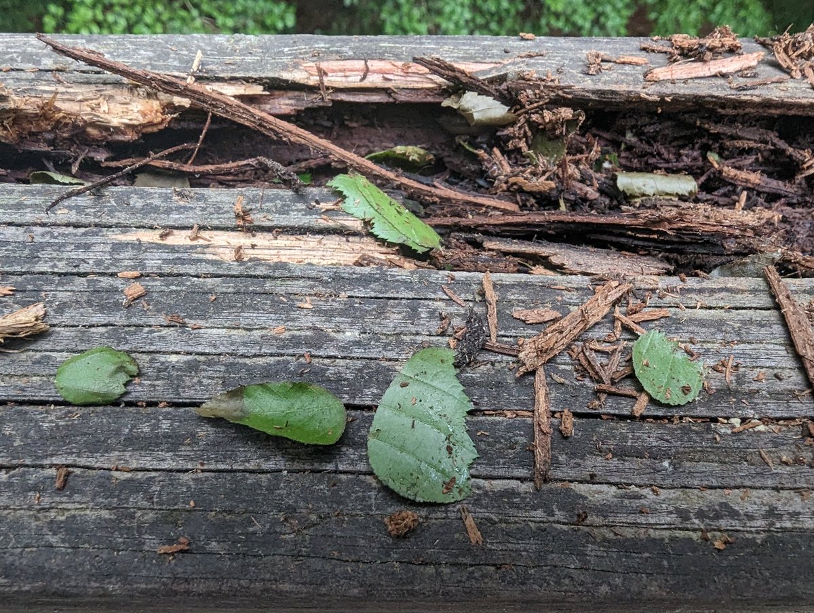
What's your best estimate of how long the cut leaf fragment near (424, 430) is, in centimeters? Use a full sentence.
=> Based on the photo, the length of the cut leaf fragment near (424, 430) is estimated at 3.4 cm.
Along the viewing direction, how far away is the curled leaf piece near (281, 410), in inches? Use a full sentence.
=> Relative to the camera, the curled leaf piece near (281, 410) sits at a depth of 5.1 in.
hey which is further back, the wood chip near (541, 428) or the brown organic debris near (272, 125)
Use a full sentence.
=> Ranking the wood chip near (541, 428) and the brown organic debris near (272, 125) by depth, the farther comes out as the brown organic debris.
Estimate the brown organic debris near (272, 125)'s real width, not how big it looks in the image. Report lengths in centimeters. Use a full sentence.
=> The brown organic debris near (272, 125) measures 0.5 cm across.
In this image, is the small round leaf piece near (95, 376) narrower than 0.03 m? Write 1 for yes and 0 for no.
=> 1
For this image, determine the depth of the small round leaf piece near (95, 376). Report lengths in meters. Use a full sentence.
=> The distance between the lens and the small round leaf piece near (95, 376) is 0.132 m.
